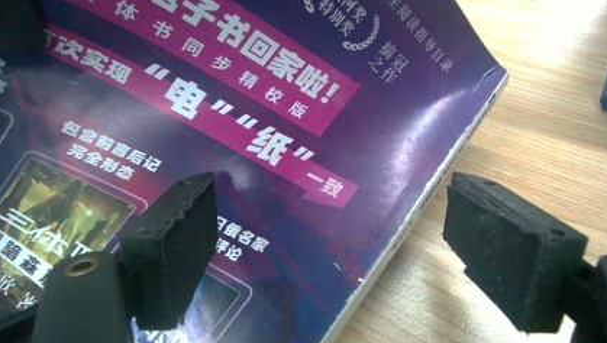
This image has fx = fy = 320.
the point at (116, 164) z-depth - 0.102 m.
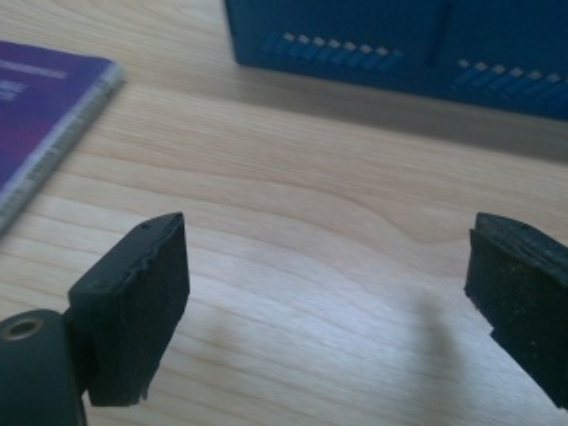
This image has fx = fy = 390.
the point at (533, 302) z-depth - 0.069 m.
